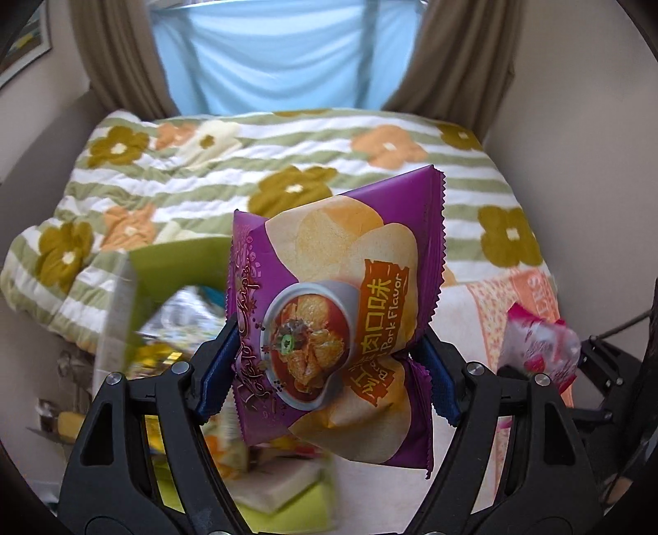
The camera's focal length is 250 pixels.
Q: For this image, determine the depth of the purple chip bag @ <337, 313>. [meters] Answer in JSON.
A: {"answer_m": 0.066}
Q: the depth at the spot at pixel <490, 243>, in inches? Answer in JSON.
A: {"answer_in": 25.4}
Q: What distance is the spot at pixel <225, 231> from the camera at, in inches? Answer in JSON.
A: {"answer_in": 25.0}
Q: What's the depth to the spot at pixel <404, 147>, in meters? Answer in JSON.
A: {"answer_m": 0.865}
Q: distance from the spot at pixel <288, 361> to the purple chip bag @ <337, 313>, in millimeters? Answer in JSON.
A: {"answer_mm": 19}
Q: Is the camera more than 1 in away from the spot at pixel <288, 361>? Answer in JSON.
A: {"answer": true}
